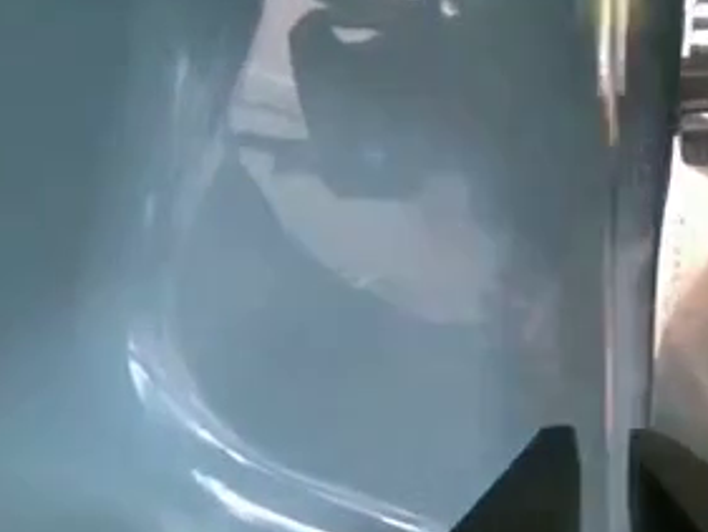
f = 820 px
**How far is the spot at pixel [139, 69] from me, looking through this camera (cm)? Tell me briefly.**
14.1 cm, roughly.

**How far is the spot at pixel [689, 263] from me, looking through this camera (cm)? Tell me briefly.**
13.0 cm, roughly.

**How far is the spot at pixel [704, 487] from me, looking through this camera (cm)? Tell me briefly.**
7.8 cm, roughly.

**How far is the spot at pixel [406, 86] from me, looking through this camera (cm)? Tell me briefly.**
13.7 cm, roughly.

**How far is the spot at pixel [689, 64] from me, looking through this camera (cm)? Tell me briefly.**
11.8 cm, roughly.

